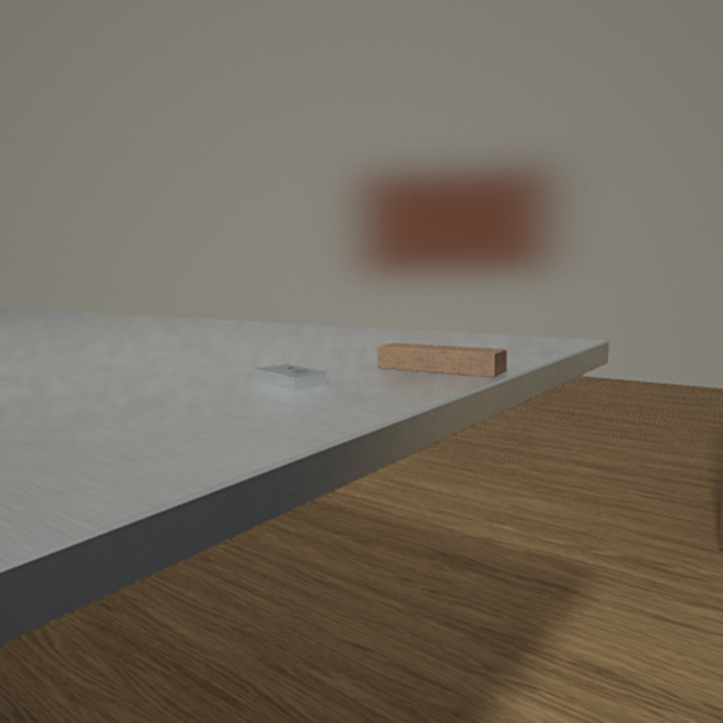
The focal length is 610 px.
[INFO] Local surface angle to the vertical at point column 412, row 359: 0°
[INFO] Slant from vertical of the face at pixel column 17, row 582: 0°
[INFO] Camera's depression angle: 9°
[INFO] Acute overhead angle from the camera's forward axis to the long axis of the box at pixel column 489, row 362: 57°
